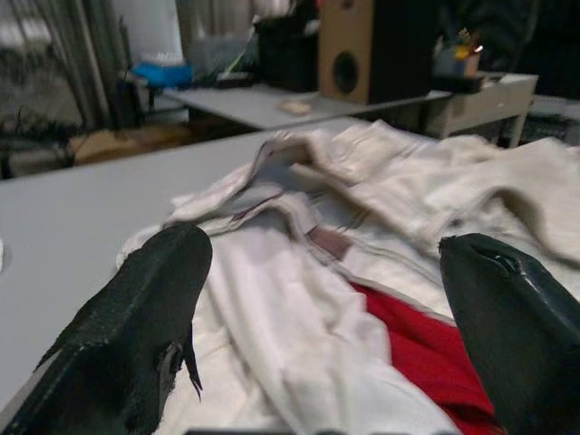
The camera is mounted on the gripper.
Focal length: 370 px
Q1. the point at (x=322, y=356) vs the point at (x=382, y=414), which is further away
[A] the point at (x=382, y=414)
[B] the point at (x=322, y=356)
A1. [B] the point at (x=322, y=356)

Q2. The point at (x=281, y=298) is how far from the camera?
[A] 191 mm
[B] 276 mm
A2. [B] 276 mm

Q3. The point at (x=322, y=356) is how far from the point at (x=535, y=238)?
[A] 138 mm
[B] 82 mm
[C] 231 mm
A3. [C] 231 mm

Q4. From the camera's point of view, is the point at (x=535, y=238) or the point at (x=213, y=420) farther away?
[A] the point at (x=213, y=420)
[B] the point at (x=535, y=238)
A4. [B] the point at (x=535, y=238)

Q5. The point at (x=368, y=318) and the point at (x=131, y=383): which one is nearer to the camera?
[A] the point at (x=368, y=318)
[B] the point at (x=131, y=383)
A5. [B] the point at (x=131, y=383)

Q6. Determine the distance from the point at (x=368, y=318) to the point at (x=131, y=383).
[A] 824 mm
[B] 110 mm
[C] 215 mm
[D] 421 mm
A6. [C] 215 mm

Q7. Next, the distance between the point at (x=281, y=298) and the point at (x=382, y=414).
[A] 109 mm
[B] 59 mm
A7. [A] 109 mm

